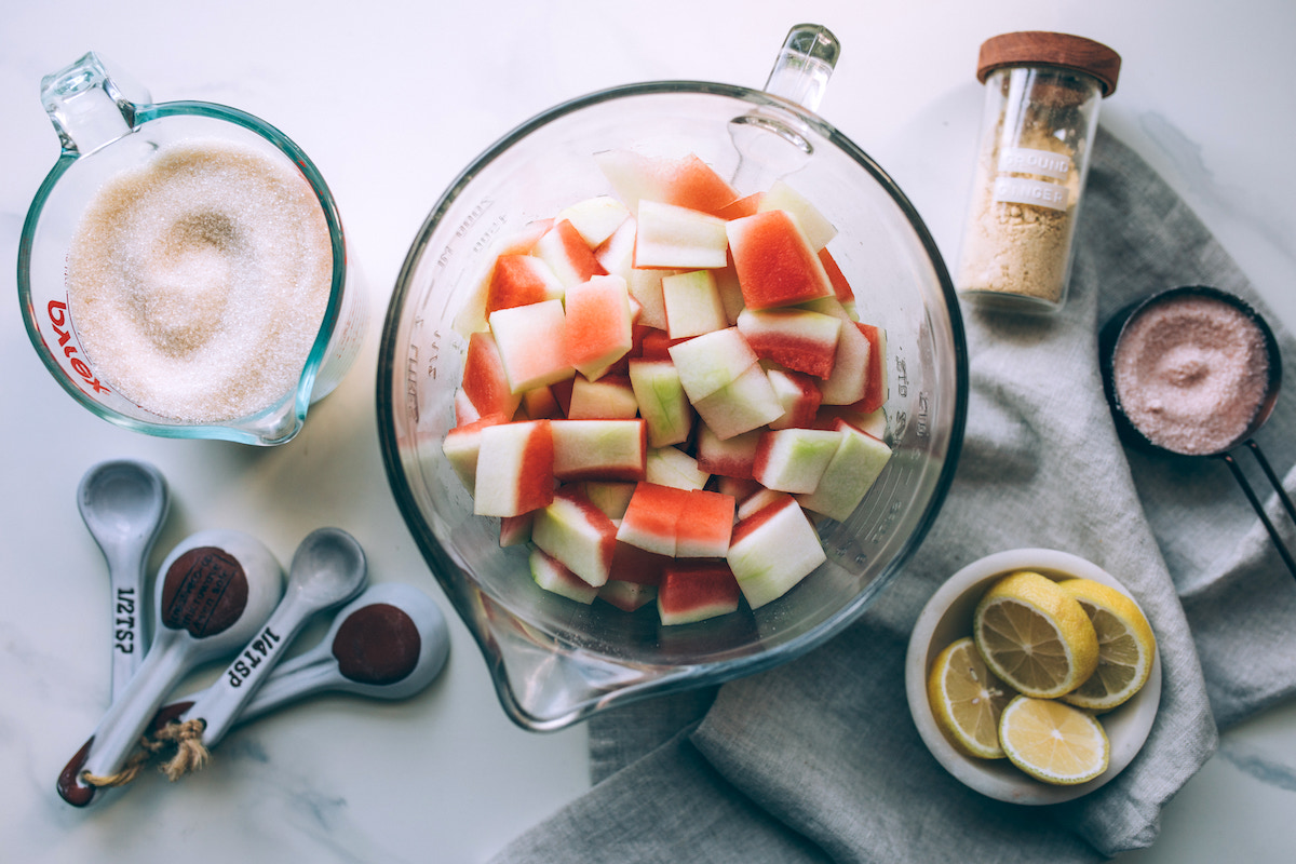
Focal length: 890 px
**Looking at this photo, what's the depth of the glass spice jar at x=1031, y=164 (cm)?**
35.1 cm

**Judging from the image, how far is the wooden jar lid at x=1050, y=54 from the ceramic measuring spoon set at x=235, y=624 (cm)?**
39.2 cm

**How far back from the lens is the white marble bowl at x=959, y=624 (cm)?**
35.4 cm

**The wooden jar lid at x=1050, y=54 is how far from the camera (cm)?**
34.8 cm

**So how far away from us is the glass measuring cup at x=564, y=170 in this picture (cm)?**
32.4 cm

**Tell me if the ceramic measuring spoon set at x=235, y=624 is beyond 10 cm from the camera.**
yes

